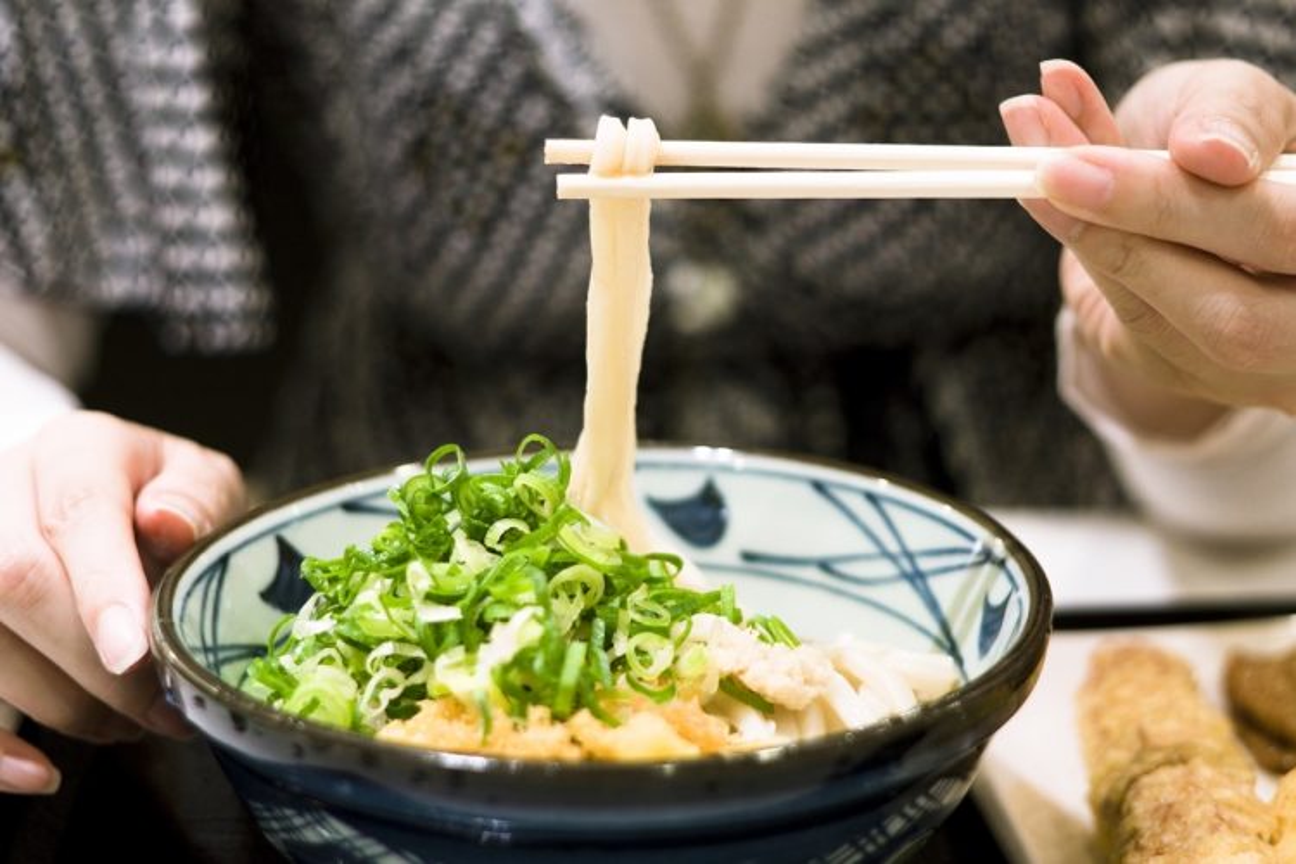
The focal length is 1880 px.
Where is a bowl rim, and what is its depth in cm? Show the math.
Position in the image: (821, 745)
Endpoints: (158, 655), (1042, 641)
Apparent span = sqrt((1042 - 158)^2 + (655 - 641)^2) = 884 px
Physical span: about 17.7 cm
Depth = focal length * physical span / apparent span = 1880 * 17.7 / 884 = 37.6 cm
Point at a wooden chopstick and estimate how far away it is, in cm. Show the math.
Position in the image: (804, 187)
Endpoints: (559, 187), (1035, 187)
Apparent span = 1035 - 559 = 476 px
Physical span: about 10.9 cm
Depth = focal length * physical span / apparent span = 1880 * 10.9 / 476 = 43.1 cm
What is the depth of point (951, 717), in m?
0.37
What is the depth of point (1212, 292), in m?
0.44
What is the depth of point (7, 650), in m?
0.46
